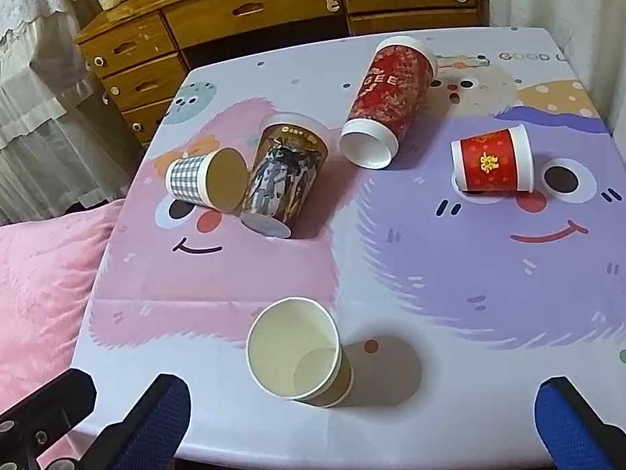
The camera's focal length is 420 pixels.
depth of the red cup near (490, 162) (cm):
46.9
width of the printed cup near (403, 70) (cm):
8.6
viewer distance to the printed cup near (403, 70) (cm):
55.0
